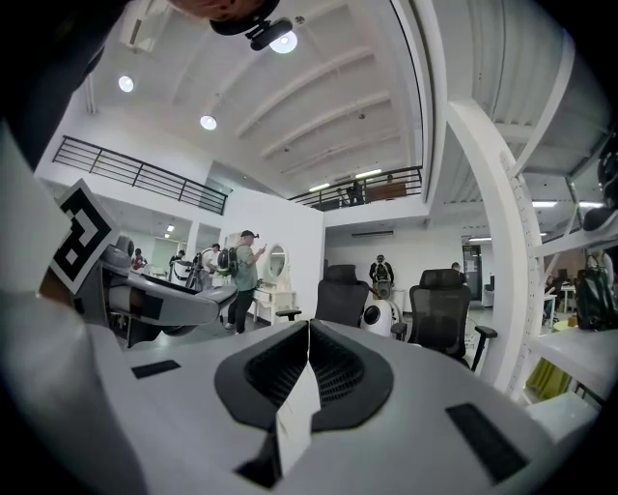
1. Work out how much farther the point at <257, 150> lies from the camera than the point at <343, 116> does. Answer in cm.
169 centimetres
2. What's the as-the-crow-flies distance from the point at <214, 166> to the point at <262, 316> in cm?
577 centimetres
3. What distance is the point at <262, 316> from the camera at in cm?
260 centimetres
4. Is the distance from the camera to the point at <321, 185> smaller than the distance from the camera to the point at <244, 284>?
no
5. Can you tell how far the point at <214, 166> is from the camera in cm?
475 centimetres
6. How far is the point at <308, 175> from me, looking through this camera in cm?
664 centimetres
